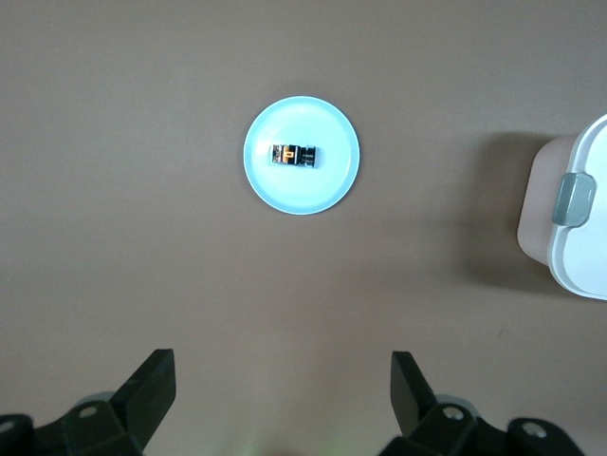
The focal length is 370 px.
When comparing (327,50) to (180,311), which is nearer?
(327,50)

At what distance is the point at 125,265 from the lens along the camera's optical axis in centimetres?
64.3

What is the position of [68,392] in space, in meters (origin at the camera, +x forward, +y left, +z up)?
(0.686, 0.448, -0.302)

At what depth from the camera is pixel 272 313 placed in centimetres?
64.7

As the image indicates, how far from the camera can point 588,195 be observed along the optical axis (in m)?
0.443

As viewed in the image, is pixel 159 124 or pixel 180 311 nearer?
pixel 159 124

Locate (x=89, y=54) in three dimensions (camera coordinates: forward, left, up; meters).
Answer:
(0.589, 0.351, 0.287)

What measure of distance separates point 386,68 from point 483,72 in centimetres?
15.2

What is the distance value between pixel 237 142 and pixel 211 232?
15.7 centimetres

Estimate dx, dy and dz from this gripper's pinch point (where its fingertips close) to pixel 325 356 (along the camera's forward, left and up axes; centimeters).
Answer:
(49.2, -4.5, -16.0)

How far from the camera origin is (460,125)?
587 mm

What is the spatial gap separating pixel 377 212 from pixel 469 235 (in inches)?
6.33

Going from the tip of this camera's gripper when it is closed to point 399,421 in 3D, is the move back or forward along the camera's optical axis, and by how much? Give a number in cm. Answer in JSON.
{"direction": "back", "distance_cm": 3.0}

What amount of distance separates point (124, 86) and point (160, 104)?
0.212 feet

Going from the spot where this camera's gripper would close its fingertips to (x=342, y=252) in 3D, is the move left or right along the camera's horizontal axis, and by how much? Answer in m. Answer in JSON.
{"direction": "right", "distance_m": 0.072}

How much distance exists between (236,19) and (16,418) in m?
0.610

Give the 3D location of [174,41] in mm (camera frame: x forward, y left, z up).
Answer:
(581, 211, 304)

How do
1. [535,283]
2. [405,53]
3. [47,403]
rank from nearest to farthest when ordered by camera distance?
[405,53] → [535,283] → [47,403]

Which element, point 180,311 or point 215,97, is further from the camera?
point 180,311

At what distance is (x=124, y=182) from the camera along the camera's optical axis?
62.0 cm

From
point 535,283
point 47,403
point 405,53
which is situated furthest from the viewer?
point 47,403

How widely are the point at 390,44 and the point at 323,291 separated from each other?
0.414 m

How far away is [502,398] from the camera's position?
0.658 meters

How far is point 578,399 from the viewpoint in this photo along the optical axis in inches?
25.69

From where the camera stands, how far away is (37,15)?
0.583 meters

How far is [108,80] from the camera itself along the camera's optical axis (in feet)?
1.950

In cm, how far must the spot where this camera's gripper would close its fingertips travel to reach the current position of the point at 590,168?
47.1
